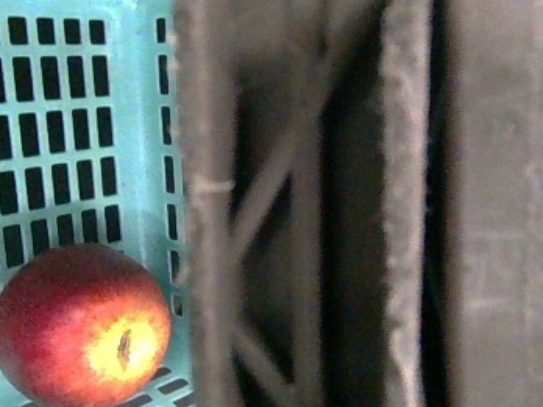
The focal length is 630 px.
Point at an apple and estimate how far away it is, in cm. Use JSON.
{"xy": [83, 320], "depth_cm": 25.9}
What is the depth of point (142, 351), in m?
0.276
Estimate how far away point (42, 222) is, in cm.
30.7
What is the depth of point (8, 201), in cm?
29.5
